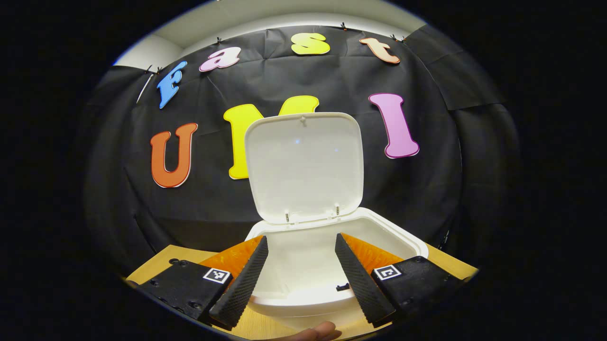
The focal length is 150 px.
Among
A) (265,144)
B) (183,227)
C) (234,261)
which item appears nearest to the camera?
(234,261)

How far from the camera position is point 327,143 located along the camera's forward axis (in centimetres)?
22.1

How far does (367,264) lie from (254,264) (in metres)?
0.086

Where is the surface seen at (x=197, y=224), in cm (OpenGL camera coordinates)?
(-37.3, -19.8, -42.8)

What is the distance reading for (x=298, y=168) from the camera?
0.736ft

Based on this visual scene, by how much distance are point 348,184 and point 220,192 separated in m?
0.397

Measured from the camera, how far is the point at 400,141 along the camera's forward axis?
462 millimetres

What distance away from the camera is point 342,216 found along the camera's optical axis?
23.6cm

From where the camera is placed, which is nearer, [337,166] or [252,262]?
[252,262]

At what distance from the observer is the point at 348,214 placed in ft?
0.776

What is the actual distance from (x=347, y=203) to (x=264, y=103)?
447 mm

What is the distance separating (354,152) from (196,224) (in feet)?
1.836

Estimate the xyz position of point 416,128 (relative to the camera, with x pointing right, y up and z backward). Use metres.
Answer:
(0.476, 0.226, -0.469)

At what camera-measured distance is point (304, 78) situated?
0.467m

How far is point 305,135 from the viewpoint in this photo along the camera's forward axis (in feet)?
0.709

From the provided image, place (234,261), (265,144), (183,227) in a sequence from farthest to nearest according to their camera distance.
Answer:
(183,227) > (265,144) > (234,261)

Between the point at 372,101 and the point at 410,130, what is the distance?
0.675ft

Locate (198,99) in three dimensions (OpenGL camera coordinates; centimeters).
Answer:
(-40.6, 34.1, -42.2)

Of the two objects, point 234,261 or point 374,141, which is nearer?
point 234,261

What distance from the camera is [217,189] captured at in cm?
43.9

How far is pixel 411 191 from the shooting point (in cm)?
48.5

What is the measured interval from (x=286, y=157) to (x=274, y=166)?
24mm

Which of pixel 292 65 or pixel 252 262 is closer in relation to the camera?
pixel 252 262
